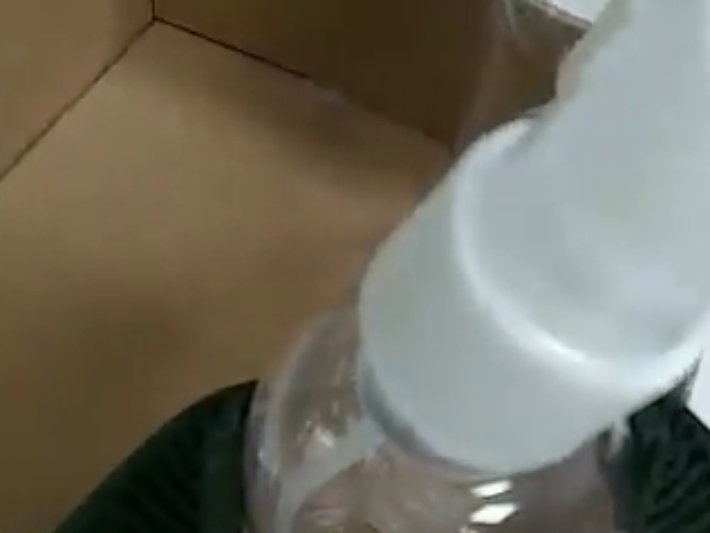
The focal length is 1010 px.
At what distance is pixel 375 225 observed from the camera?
253 mm

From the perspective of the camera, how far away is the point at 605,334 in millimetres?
93

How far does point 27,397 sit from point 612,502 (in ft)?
0.47

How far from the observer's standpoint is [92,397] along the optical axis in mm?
221

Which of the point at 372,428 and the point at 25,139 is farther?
the point at 25,139

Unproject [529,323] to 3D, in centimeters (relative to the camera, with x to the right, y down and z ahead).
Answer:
(1.6, 0.5, 9.3)

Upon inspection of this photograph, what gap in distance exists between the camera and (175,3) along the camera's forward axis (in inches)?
10.84

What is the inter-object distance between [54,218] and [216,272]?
0.133 feet

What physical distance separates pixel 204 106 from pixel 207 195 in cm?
3.0

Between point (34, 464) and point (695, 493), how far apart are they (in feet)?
0.48

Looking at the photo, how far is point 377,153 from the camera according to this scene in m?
0.27

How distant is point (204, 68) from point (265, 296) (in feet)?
0.24

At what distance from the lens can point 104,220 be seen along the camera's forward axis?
0.25 metres

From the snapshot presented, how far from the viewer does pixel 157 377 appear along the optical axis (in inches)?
8.86

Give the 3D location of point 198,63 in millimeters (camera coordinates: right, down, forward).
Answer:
(-42, -55, 277)

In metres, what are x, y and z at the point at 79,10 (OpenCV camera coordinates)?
(-0.067, -0.062, 0.251)

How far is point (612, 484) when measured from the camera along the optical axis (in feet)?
0.38

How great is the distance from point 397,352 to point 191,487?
0.088 feet

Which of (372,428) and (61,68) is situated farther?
(61,68)

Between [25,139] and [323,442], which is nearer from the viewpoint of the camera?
[323,442]

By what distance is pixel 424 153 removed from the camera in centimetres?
26.8
